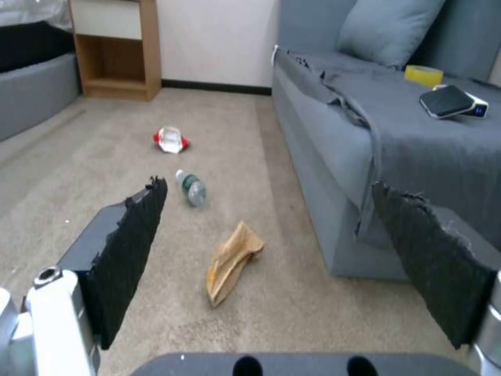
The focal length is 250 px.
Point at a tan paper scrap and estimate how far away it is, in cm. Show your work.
Position in the image: (230, 260)
Opposite edges: (206, 293), (253, 231)
Apparent size = √((253 − 206)² + (293 − 231)²) = 78 px
True size ≈ 18.0 cm
Depth = focal length × true size ÷ apparent size = 250 × 18.0 ÷ 78 = 57.7 cm
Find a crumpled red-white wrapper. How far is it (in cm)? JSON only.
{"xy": [170, 140], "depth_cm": 110.6}
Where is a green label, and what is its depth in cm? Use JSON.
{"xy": [191, 188], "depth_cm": 80.2}
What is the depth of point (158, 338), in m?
0.512
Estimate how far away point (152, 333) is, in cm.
51.8
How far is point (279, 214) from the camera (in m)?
0.849
